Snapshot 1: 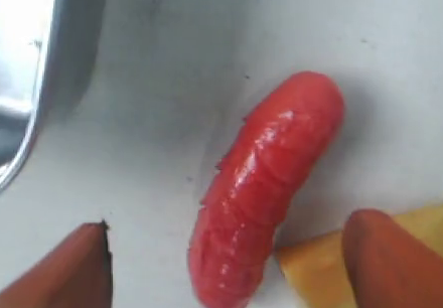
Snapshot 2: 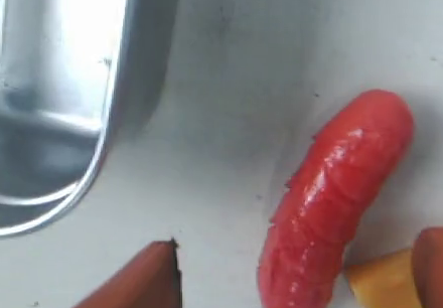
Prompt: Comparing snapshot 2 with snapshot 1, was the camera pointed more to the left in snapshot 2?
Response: yes

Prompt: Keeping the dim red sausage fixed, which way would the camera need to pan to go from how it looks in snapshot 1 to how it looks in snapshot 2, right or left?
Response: left

